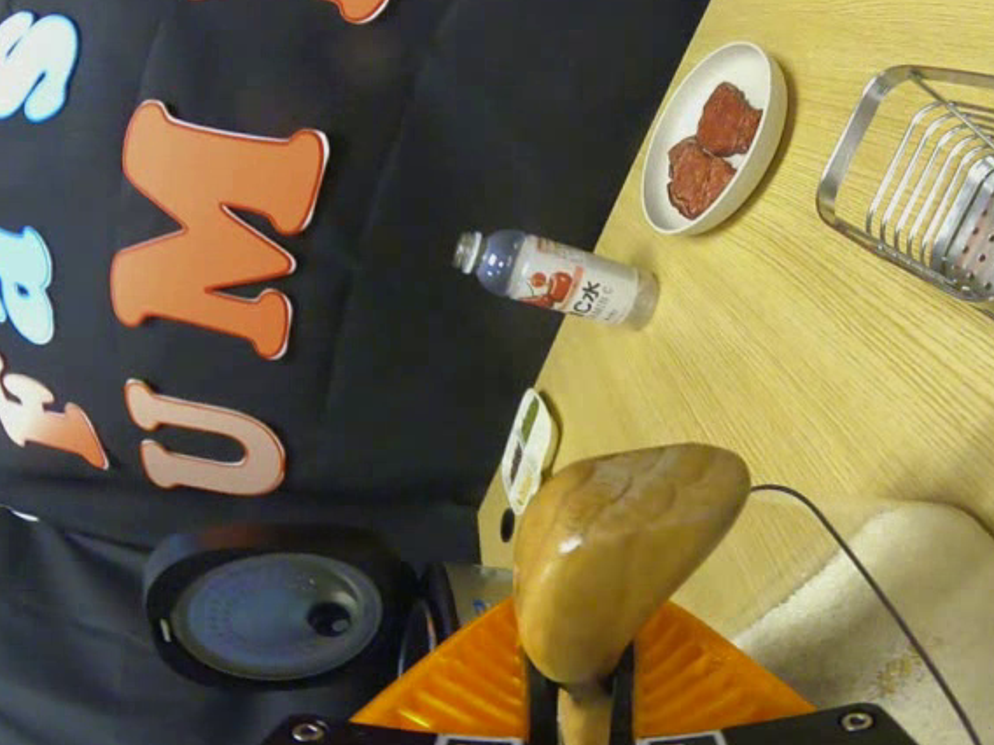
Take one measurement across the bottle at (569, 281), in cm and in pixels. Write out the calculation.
Real span ≈ 18.2 cm
Edge pixels: (457, 247), (654, 307)
Apparent span = √((654 − 457)² + (307 − 247)²) = 206 px
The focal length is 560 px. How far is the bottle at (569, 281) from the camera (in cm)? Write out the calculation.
Distance = focal length × real span / apparent span = 560 × 18.2 / 206 = 49.5 cm
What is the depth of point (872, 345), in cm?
26.1
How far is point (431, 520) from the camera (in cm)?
104.6
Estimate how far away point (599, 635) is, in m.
0.089
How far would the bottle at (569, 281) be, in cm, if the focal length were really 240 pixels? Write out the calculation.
Distance = focal length × real span / apparent span = 240 × 18.2 / 206 = 21.2 cm
